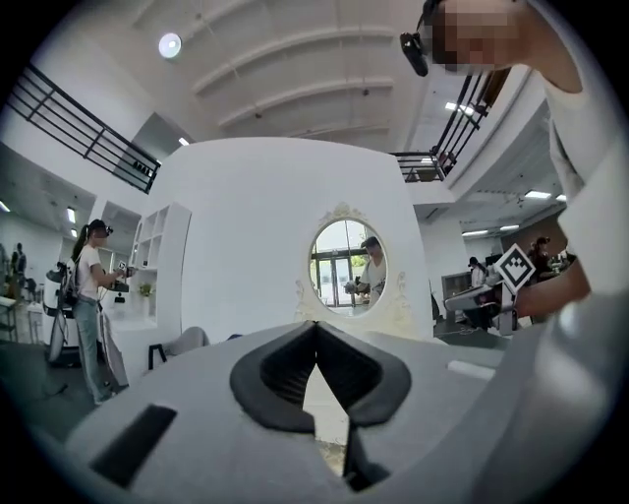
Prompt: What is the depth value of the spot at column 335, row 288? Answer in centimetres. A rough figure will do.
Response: 86 centimetres

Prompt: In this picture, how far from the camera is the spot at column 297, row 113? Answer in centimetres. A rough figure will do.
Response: 374 centimetres

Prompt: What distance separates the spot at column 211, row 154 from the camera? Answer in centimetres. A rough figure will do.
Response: 151 centimetres

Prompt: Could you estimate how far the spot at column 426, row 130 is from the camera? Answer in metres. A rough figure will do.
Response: 3.00 metres

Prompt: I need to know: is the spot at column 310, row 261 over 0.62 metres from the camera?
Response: yes

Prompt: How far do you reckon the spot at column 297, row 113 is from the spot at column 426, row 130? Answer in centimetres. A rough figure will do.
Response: 394 centimetres

